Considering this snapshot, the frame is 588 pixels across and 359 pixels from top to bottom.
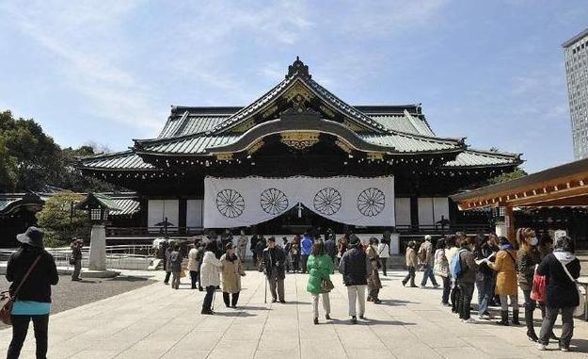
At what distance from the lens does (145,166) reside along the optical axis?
24094 mm

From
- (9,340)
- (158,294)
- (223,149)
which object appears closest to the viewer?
(9,340)

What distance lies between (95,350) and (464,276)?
6678 millimetres

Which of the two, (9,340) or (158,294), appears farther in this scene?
(158,294)

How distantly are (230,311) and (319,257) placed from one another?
9.33 feet

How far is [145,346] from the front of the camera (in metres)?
7.45

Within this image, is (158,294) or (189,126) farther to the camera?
(189,126)

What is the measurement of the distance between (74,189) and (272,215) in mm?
35370

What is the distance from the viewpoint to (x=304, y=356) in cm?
669

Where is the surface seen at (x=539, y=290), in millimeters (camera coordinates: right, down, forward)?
(3734, 1688, 7195)

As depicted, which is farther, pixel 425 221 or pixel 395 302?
pixel 425 221

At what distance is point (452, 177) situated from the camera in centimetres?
2447

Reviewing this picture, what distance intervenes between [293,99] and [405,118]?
1233 cm

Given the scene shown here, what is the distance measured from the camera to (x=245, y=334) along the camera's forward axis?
8.16 metres

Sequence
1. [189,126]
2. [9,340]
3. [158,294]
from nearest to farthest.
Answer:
[9,340]
[158,294]
[189,126]

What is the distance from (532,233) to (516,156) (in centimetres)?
1630

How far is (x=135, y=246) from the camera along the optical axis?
76.8 feet

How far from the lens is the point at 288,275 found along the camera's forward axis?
58.3ft

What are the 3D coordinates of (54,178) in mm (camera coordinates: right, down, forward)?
(-24671, -97, 48656)

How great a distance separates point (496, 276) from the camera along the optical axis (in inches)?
372

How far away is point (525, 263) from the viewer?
27.1ft

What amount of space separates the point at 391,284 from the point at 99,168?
15.5 meters

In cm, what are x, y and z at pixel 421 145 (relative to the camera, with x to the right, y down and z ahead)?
(628, -168, 2341)
